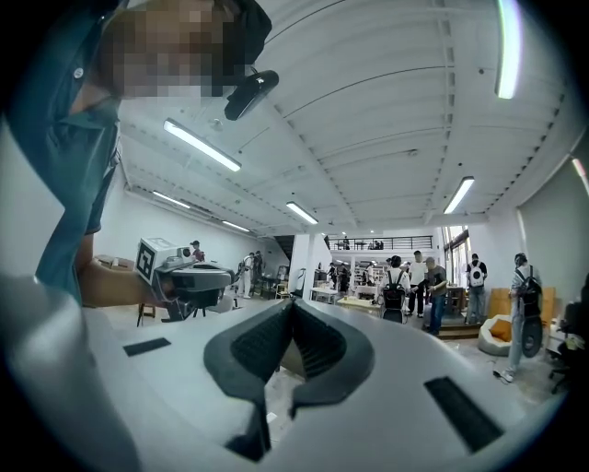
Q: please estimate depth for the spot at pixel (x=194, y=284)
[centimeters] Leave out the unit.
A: 19.5
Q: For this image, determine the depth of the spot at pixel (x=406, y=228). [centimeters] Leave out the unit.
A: 323.1
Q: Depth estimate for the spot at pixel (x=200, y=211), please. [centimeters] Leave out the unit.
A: 418.3
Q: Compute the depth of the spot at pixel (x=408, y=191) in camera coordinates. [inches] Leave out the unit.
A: 85.4
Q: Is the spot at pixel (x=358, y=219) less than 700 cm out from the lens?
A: yes
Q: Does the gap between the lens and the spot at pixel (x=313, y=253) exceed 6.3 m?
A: no
